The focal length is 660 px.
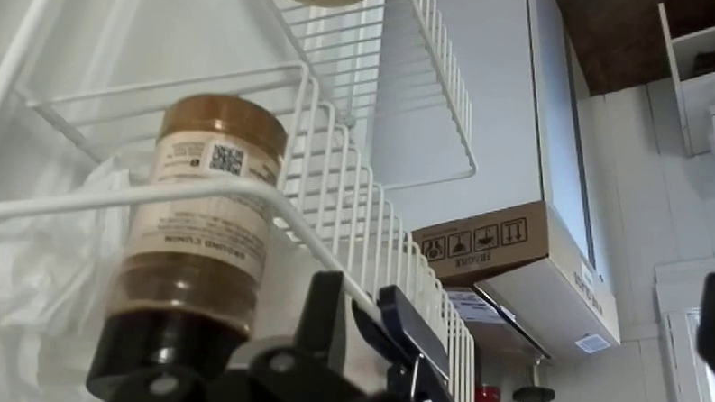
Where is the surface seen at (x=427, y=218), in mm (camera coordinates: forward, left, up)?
(1250, -135, -34)

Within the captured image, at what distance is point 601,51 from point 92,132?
5.863 ft

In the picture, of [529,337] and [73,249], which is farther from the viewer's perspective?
[529,337]

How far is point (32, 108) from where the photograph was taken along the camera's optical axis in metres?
0.27

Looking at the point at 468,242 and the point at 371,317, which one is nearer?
the point at 371,317

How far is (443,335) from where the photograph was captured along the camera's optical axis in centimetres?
33.5

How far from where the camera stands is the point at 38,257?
0.21 meters

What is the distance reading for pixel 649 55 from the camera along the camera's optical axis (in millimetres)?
1825

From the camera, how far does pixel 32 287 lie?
204 millimetres

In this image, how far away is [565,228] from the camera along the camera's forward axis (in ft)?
3.87

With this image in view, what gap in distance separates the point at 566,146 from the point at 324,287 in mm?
1313

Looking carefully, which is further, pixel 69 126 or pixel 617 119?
pixel 617 119

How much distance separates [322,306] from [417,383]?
126 mm

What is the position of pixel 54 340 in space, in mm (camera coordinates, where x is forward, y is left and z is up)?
(210, 93, -43)

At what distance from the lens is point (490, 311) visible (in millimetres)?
1239

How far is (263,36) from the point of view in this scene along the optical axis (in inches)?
18.21

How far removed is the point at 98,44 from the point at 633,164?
1.74 m
